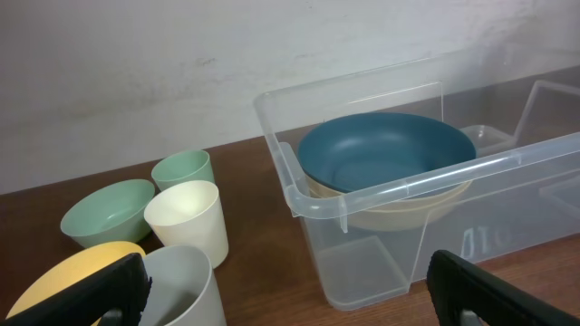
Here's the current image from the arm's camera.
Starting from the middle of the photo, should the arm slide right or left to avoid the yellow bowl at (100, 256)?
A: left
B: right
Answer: B
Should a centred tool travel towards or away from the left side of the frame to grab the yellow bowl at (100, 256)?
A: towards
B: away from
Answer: A
